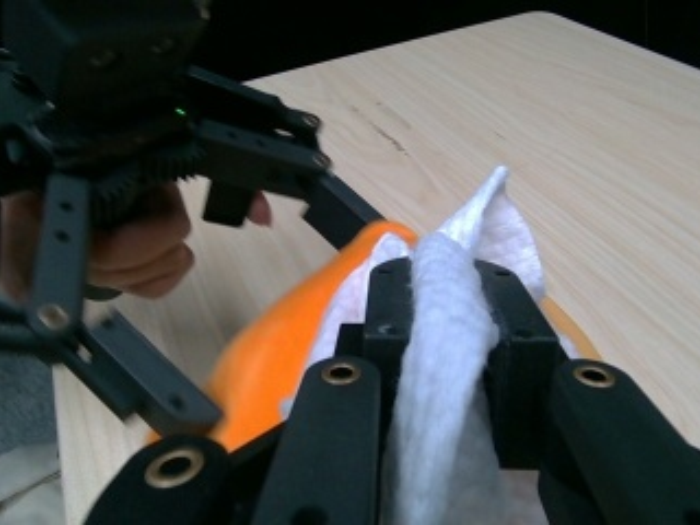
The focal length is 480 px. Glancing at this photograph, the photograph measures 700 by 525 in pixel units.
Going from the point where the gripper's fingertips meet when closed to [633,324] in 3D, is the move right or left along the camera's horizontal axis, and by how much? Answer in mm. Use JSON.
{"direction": "right", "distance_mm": 134}

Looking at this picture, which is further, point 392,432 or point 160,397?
point 160,397

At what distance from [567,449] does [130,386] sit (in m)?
0.108

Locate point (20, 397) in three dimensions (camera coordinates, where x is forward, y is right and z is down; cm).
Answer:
(105.8, -68.9, 28.3)

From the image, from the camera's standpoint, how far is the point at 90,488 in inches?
8.33

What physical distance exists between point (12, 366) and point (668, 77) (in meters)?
1.338

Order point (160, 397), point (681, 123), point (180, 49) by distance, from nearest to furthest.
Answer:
point (160, 397)
point (180, 49)
point (681, 123)

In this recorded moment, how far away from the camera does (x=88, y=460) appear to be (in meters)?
0.221

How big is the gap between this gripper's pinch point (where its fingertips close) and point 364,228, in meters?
0.071

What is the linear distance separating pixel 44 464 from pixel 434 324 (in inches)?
13.86

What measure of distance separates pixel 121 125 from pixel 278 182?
55mm

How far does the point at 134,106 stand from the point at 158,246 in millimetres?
51

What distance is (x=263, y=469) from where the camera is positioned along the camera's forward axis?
0.218 feet

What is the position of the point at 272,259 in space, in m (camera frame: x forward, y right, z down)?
(0.306, -0.048, -0.002)

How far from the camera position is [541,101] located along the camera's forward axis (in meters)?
0.424

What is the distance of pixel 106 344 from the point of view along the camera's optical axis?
12.9 cm

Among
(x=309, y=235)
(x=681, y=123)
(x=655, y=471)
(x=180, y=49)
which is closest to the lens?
(x=655, y=471)

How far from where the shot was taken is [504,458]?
0.073 metres

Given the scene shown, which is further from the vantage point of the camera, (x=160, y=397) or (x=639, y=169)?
(x=639, y=169)

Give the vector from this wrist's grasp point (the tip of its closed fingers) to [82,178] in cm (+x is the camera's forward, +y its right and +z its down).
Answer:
(3.8, -9.8, -3.2)

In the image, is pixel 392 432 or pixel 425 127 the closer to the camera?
pixel 392 432

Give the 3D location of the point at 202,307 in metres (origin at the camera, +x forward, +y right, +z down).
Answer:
(0.281, -0.084, 0.026)

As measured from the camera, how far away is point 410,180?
35.2 centimetres

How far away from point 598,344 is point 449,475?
207 millimetres

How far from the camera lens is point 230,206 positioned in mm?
201

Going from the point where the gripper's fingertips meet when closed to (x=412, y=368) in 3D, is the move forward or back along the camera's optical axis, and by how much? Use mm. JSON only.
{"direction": "back", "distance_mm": 39}

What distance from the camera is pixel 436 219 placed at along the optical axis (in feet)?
1.042
